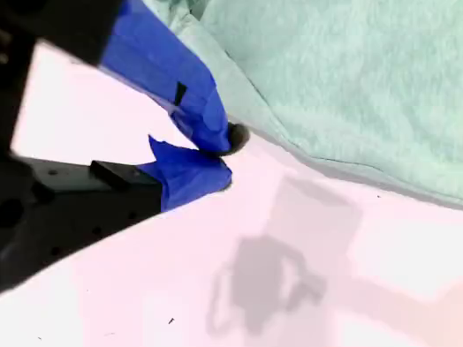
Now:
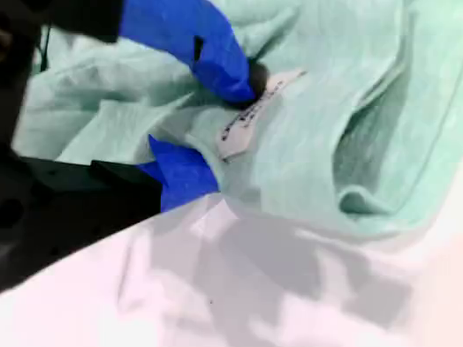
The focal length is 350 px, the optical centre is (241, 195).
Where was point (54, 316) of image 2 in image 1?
[171, 248]
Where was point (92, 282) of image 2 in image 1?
[218, 217]
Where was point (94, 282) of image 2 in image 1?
[220, 217]
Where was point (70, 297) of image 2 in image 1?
[190, 231]
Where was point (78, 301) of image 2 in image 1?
[200, 234]
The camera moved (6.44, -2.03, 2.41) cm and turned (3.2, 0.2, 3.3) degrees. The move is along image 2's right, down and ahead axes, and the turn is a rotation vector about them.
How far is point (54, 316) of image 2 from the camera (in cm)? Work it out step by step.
In image 1: (171, 248)
Lens distortion: small
With the camera's turn undone = (171, 248) rotated by (-3.2, -0.2, -3.3) degrees = (173, 272)
Shift in x = 173 - 54 = 119 px
Pixels from centre = 173 - 241 = -68 px
Depth = (focal length × move right - pixels from centre × move ahead) / shift = (350 × 6.44 - (-68) × 2.41) / 119 = (2254 - (-163.88)) / 119 = 2417.88 / 119 = 20.3 cm
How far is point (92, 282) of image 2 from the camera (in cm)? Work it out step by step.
In image 1: (218, 217)
Lens distortion: small
With the camera's turn undone = (218, 217) rotated by (-3.2, -0.2, -3.3) degrees = (219, 238)
Shift in x = 219 - 92 = 127 px
Pixels from centre = 219 - 241 = -22 px
Depth = (focal length × move right - pixels from centre × move ahead) / shift = (350 × 6.44 - (-22) × 2.41) / 127 = (2254 - (-53.02)) / 127 = 2307.02 / 127 = 18.2 cm
